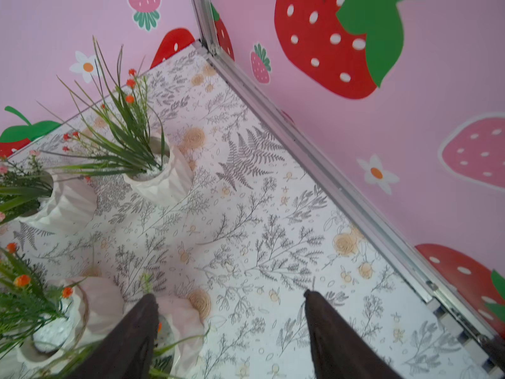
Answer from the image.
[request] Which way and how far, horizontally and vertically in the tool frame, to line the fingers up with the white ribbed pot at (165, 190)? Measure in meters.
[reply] The gripper should go 0.098 meters to the left and 0.058 meters down.
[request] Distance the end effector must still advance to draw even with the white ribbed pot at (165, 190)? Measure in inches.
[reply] 8.5 inches.
